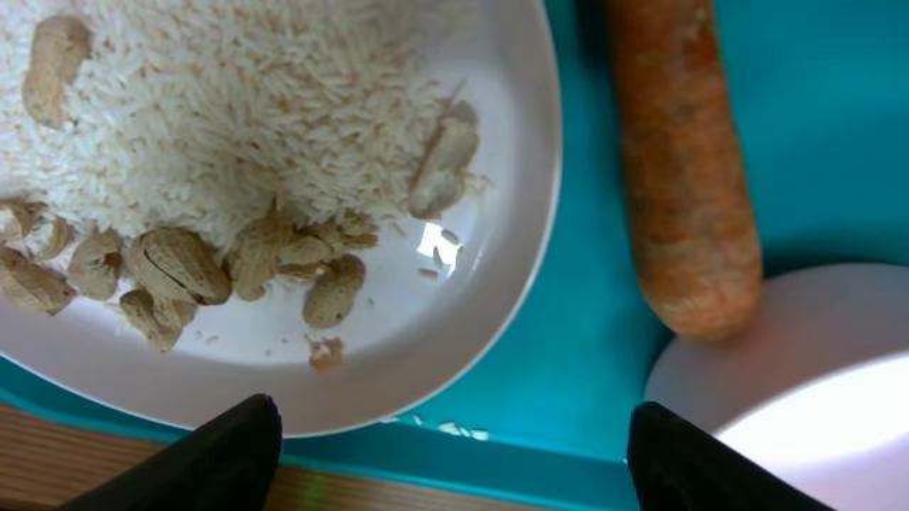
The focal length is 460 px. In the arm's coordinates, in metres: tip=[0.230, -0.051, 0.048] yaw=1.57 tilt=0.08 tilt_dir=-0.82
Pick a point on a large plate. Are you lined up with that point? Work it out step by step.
Large plate: at (418, 335)
Spot straight below the gripper: (462, 293)
Offset right in the image ≈ -0.013 m
Offset up in the image ≈ -0.018 m
Image right, in the arm's axes = (cos(yaw), sin(yaw)) = (cos(1.57), sin(1.57)) = (0.001, 1.000)
Image up, in the arm's axes = (-sin(yaw), cos(yaw)) = (-1.000, 0.001)
Move = offset right * image right + offset up * image up = -0.013 * (0.001, 1.000) + (-0.018) * (-1.000, 0.001) = (0.018, -0.013) m
Target = tip + move = (0.230, -0.051) + (0.018, -0.013) = (0.248, -0.064) m
Length of the move = sqrt(0.018^2 + (-0.013)^2) = 0.022 m
Lined up (within 0.02 m)? 0.022 >= 0.02, so no
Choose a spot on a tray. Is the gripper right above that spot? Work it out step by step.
Tray: at (550, 392)
Spot straight below the gripper: (462, 293)
Offset right in the image ≈ 0.032 m
Offset up in the image ≈ -0.047 m
Image right, in the arm's axes = (cos(yaw), sin(yaw)) = (cos(1.57), sin(1.57)) = (0.001, 1.000)
Image up, in the arm's axes = (-sin(yaw), cos(yaw)) = (-1.000, 0.001)
Move = offset right * image right + offset up * image up = 0.032 * (0.001, 1.000) + (-0.047) * (-1.000, 0.001) = (0.047, 0.032) m
Target = tip + move = (0.230, -0.051) + (0.047, 0.032) = (0.277, -0.019) m
Length of the move = sqrt(0.047^2 + 0.032^2) = 0.057 m
Lined up (within 0.02 m)? 0.057 >= 0.02, so no
